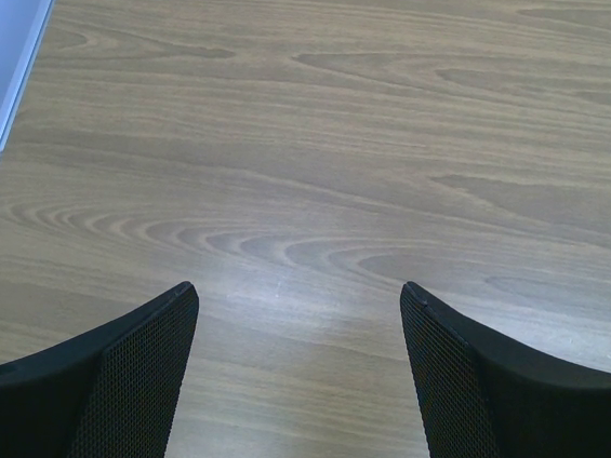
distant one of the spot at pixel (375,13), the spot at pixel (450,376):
the spot at pixel (375,13)
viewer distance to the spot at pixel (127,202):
14 inches
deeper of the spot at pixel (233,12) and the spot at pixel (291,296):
the spot at pixel (233,12)
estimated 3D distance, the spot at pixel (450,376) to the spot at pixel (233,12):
15 inches
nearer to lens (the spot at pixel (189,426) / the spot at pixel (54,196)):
the spot at pixel (189,426)
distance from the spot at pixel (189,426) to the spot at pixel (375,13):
14 inches
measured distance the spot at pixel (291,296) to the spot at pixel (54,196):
8 inches
